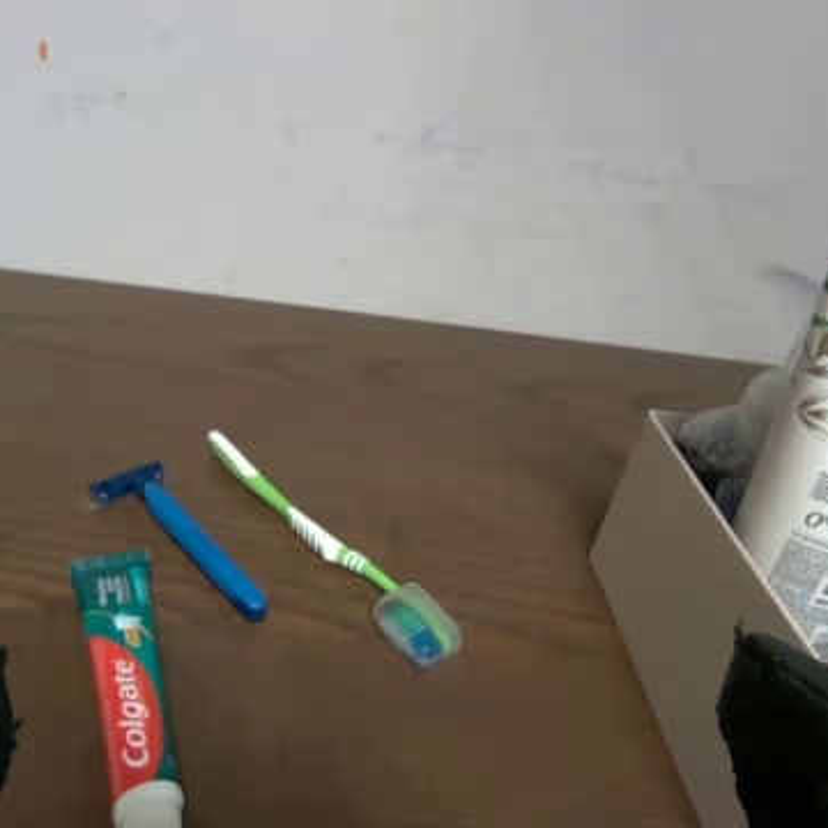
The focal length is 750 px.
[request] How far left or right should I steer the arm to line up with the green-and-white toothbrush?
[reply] Right by 0.027 meters.
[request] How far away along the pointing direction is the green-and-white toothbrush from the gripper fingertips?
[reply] 0.176 meters.
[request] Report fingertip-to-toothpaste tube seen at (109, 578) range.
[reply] 0.250 meters.
